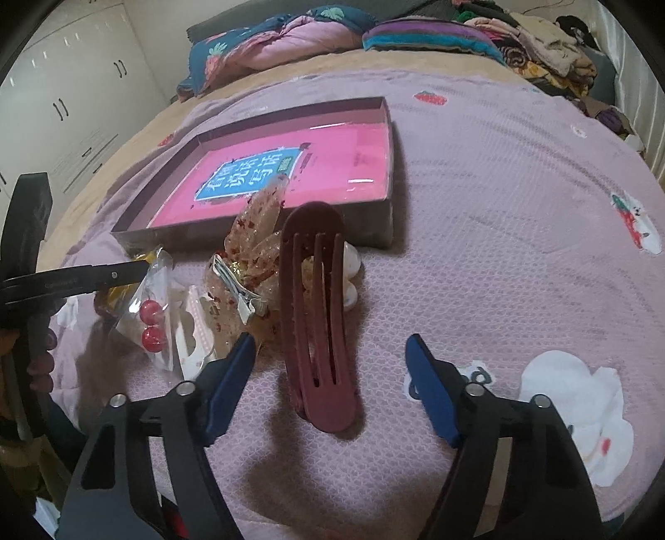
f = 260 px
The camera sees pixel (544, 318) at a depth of 4 in.
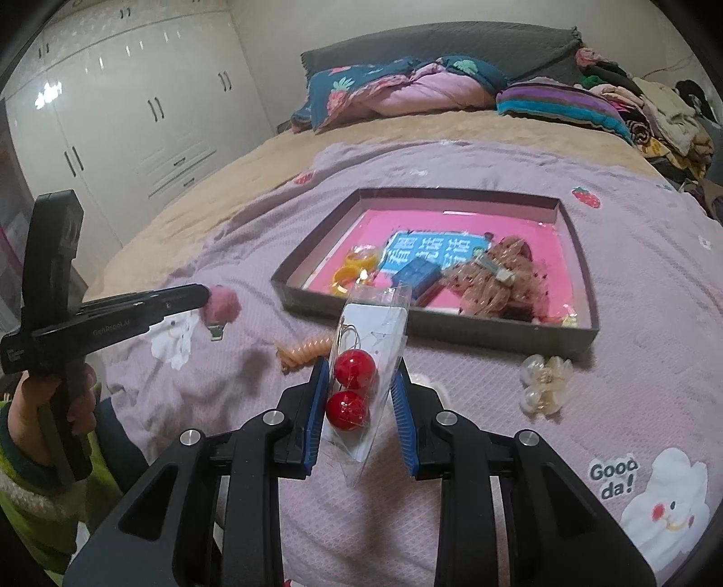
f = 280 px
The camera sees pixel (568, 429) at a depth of 5 in.
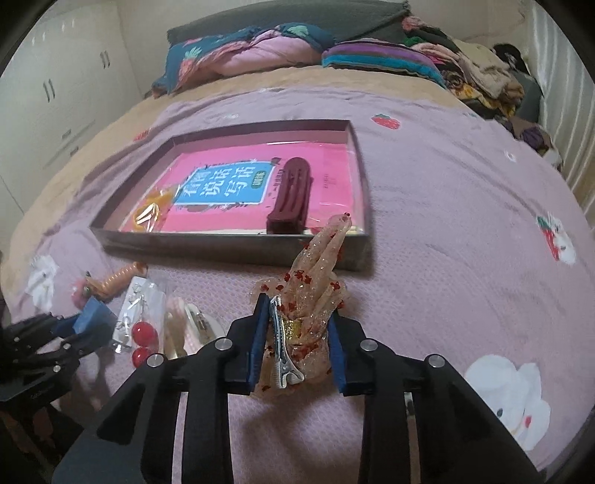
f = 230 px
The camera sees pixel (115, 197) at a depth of 9 in.
